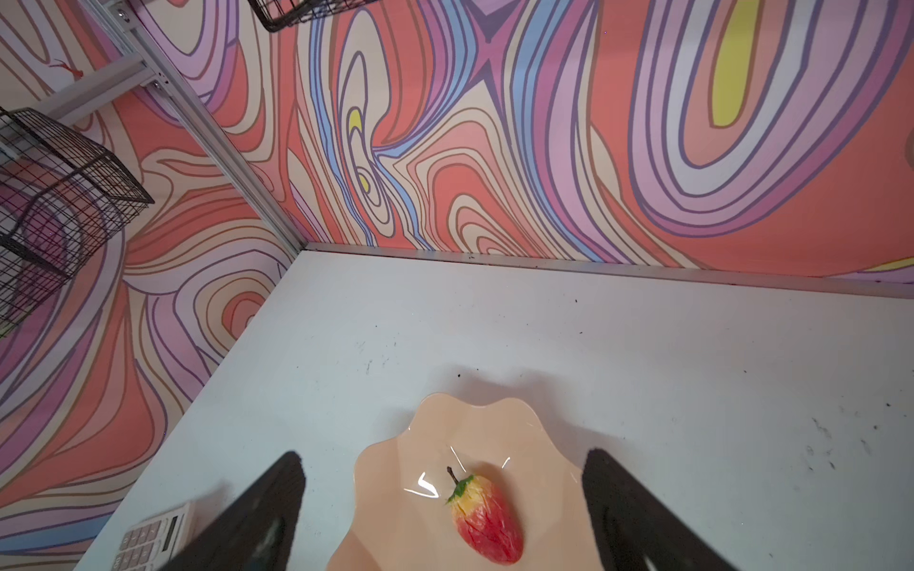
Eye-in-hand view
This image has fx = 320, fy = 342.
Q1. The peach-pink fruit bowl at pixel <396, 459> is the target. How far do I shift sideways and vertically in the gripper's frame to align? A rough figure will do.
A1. 5 cm to the left and 23 cm down

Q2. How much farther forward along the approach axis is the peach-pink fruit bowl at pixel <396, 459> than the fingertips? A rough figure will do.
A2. ~17 cm

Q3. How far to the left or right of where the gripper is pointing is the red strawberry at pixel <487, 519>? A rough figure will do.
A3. 4 cm to the right

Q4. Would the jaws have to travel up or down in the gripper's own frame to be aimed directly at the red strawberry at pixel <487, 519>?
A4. down

